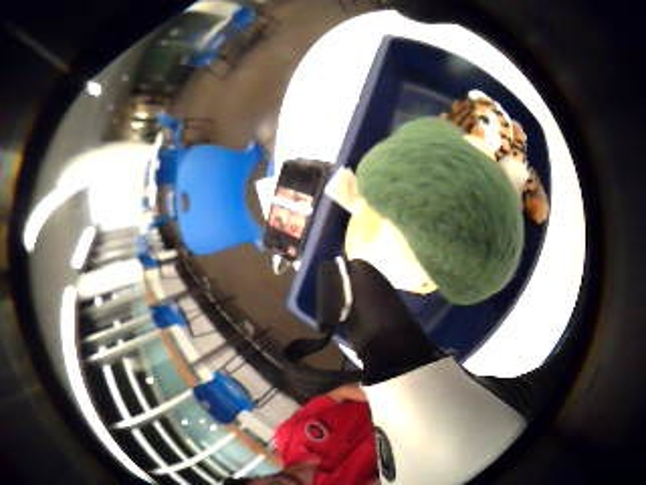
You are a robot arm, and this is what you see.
Question: When you look at this photo, can you tell me which of the two, the spot at pixel (204, 227) or the spot at pixel (287, 172), is positioned farther away from the camera that took it?
Answer: spot at pixel (204, 227)

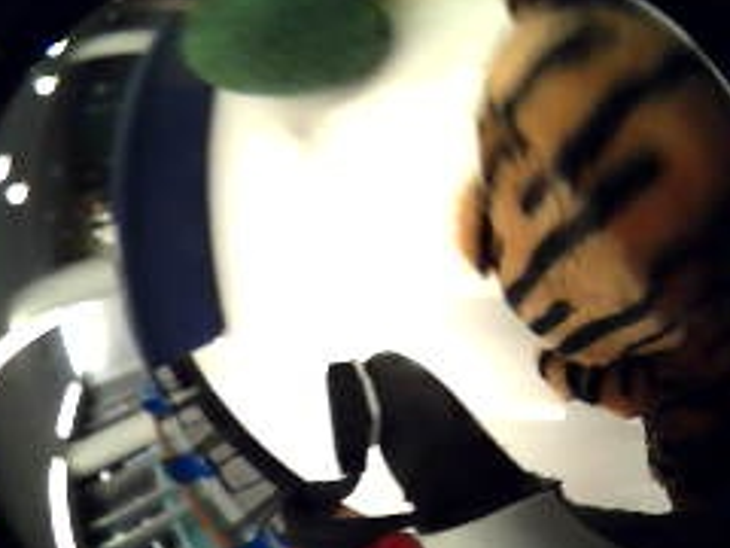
Question: When you look at this photo, can you tell me which of the two, the spot at pixel (196, 321) or the spot at pixel (147, 165), is positioned farther away from the camera that took it?
Answer: spot at pixel (196, 321)

